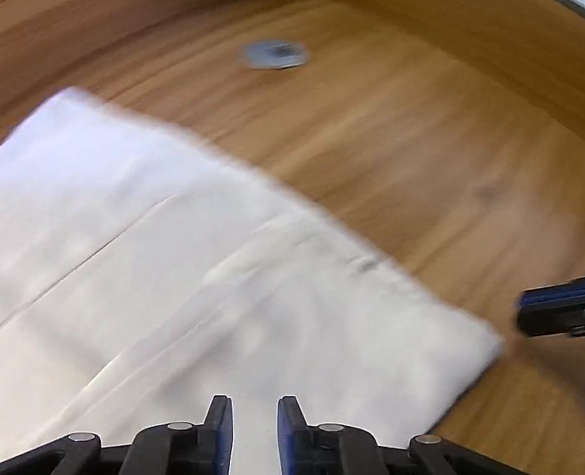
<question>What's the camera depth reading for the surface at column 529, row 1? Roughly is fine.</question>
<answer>36 centimetres.</answer>
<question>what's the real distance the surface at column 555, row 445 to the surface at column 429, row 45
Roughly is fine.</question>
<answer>44 centimetres.</answer>
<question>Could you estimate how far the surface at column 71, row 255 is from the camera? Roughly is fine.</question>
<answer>27 centimetres.</answer>
